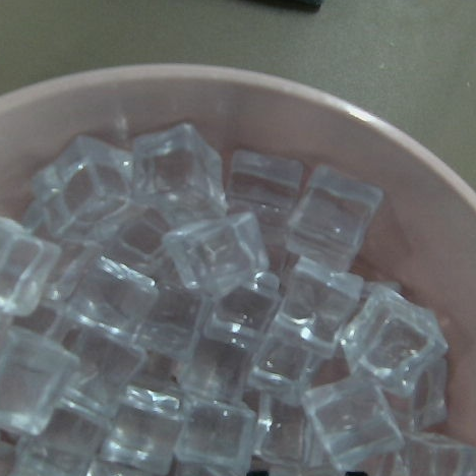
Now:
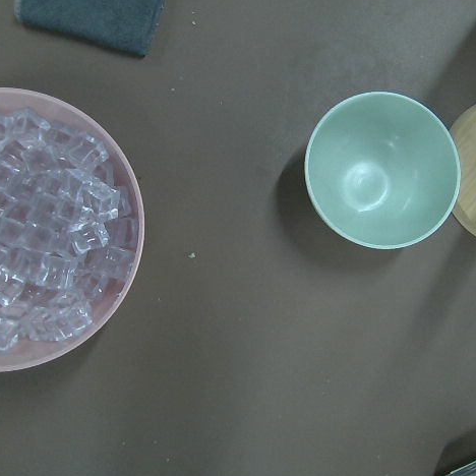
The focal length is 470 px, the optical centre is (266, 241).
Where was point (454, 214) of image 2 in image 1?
out of view
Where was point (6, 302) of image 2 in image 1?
out of view
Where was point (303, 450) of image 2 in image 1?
out of view
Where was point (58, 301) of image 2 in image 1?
out of view
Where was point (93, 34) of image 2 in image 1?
out of view
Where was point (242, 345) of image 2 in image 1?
out of view
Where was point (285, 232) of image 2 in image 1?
out of view
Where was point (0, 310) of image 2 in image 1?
out of view
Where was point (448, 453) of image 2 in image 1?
out of view
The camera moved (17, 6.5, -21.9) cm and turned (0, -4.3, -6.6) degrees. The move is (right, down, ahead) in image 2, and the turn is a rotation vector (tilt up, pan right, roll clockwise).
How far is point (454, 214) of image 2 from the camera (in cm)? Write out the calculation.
Same point in image 1: out of view, so can't triangulate
Depth ≈ 45.5 cm
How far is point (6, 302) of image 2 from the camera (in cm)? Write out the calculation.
Same point in image 1: out of view, so can't triangulate
Depth ≈ 36.3 cm
